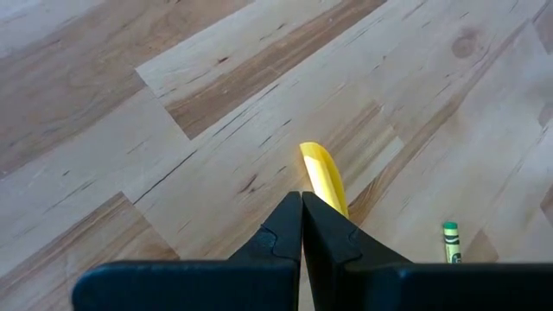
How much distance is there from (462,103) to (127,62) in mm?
236

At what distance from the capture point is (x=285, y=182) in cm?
16.0

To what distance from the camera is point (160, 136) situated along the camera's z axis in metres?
0.137

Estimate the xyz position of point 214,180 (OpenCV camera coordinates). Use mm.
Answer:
(-33, 11, 145)

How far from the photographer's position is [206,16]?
150 mm

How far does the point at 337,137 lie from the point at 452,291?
0.470 feet

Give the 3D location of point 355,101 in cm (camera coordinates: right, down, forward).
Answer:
(5.0, -3.7, 18.2)

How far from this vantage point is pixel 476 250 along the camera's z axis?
21.4 centimetres

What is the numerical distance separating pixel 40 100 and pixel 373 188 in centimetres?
18.2

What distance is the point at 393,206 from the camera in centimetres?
18.7

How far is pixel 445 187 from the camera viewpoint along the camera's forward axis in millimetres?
206

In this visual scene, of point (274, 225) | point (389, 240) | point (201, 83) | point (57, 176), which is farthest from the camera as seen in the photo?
point (389, 240)

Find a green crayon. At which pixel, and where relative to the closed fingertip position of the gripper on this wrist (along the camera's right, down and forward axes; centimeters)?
[450,241], offset (11.2, 4.0, 8.7)

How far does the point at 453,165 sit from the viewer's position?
211 mm

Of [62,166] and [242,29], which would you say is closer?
[62,166]

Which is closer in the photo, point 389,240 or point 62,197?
point 62,197

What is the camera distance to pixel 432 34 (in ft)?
0.703

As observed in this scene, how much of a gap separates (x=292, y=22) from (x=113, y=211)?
142 millimetres

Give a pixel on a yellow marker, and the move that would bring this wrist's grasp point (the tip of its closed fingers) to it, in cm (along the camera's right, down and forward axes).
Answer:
(322,176), offset (1.5, -0.9, 4.8)
